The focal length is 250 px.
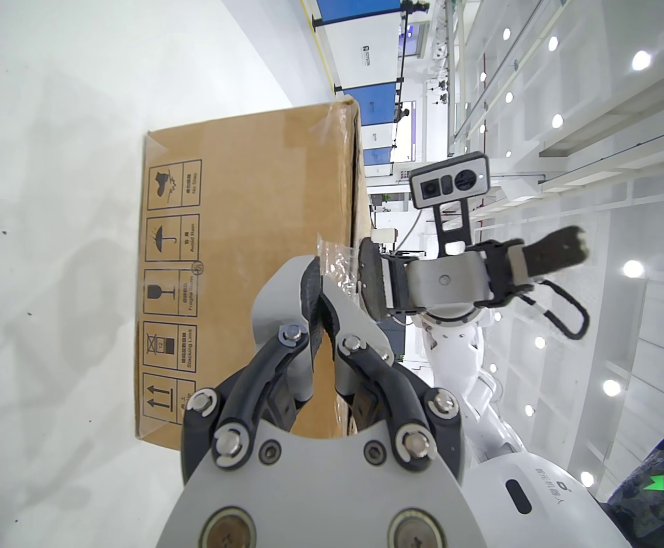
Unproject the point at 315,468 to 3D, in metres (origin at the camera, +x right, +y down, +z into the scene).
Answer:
(-0.002, 0.044, 0.057)

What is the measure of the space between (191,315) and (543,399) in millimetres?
6423

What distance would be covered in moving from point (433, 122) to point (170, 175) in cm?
735.9

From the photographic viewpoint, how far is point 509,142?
4.788 meters

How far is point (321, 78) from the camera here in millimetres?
3290

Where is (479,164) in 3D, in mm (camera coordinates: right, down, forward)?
(127, -93, 194)

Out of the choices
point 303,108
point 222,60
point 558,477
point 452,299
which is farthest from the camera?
point 558,477

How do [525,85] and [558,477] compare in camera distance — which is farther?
[525,85]

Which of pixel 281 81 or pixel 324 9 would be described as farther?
pixel 324 9

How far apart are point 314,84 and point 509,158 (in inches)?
162.62

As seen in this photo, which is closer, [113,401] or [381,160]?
[113,401]

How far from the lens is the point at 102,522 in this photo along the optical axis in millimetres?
148

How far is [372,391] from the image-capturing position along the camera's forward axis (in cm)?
7.7

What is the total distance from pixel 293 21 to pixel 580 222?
16.289 feet

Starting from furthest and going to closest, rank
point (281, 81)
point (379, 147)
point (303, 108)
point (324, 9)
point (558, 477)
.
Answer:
point (379, 147) > point (324, 9) > point (281, 81) > point (558, 477) > point (303, 108)

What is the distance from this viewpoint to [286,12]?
6.894ft

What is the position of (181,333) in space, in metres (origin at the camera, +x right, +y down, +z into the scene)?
(-0.096, 0.037, 0.169)

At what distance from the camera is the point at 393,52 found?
10.853 ft

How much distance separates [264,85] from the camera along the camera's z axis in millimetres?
375

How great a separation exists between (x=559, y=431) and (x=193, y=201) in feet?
20.642

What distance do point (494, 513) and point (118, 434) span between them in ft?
1.739

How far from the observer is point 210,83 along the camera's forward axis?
25.5 cm

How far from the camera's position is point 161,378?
17.1cm
